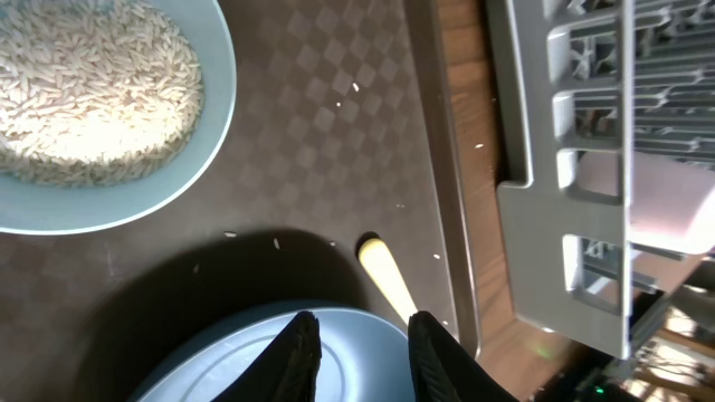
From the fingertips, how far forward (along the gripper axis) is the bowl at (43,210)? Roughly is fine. The along-axis distance from the fingertips to the bowl at (43,210) works out to 5cm.
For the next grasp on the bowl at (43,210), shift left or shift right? The side of the gripper that the bowl at (43,210) is on is the left.
